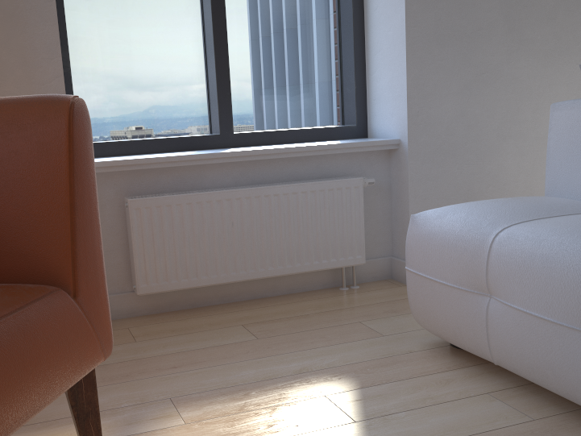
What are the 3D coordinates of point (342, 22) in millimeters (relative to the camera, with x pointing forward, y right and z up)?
(3205, 227, 861)

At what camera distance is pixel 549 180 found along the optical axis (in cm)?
237

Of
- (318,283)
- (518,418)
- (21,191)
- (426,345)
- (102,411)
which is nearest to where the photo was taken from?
(21,191)

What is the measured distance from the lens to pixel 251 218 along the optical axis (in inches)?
107

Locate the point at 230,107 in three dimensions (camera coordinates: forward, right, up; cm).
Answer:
(295, -25, 45)

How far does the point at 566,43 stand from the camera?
311 cm

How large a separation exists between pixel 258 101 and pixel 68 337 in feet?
6.59

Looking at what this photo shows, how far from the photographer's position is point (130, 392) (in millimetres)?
1946

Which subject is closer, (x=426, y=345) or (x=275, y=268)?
(x=426, y=345)

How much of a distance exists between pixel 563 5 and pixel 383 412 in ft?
6.99

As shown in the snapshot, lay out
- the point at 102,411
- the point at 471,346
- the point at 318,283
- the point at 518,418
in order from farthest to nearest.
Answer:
the point at 318,283
the point at 471,346
the point at 102,411
the point at 518,418

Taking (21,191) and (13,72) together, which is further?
(13,72)

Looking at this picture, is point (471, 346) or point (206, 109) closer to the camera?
point (471, 346)

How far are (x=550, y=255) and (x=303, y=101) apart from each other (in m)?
1.74

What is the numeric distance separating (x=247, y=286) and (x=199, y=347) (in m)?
0.59

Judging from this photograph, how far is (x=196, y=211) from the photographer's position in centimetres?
264

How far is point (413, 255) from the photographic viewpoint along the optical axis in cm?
219

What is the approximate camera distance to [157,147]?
286 centimetres

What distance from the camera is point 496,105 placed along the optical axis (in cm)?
302

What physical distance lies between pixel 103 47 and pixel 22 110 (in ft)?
5.27

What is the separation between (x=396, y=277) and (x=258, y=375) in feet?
3.87

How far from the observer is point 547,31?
121 inches

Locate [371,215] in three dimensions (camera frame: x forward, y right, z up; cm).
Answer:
(304, 34, 1)
